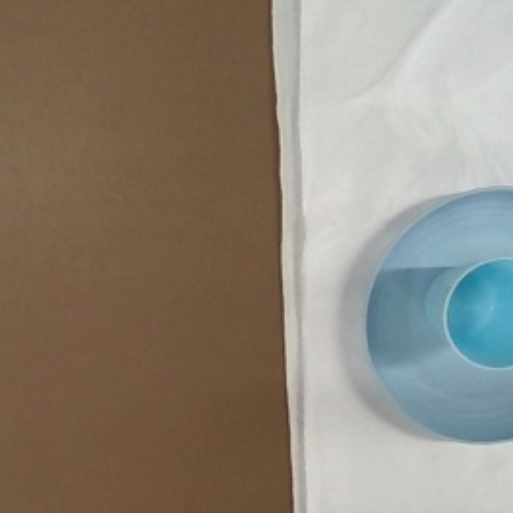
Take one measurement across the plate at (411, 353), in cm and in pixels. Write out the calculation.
True size ≈ 19.9 cm
Edges: (492, 190), (492, 442)
Size in pixels = 442 − 190 = 252 px
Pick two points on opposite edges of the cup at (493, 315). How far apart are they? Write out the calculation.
True size ≈ 8.2 cm
Edges: (483, 263), (504, 367)
Size in pixels = √((504 − 483)² + (367 − 263)²) = 106 px
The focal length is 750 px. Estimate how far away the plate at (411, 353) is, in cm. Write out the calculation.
Distance from the camera = focal length × true size / size in pixels = 750 × 19.9 / 252 = 59.2 cm
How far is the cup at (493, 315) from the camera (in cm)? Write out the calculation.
Distance from the camera = focal length × true size / size in pixels = 750 × 8.2 / 106 = 58.0 cm
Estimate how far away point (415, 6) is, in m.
0.553
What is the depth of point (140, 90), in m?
0.568
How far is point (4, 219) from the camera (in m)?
0.589
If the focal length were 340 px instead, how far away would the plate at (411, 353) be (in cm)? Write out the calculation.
Distance from the camera = focal length × true size / size in pixels = 340 × 19.9 / 252 = 26.8 cm
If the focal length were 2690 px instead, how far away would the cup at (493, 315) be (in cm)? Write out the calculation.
Distance from the camera = focal length × true size / size in pixels = 2690 × 8.2 / 106 = 208.1 cm
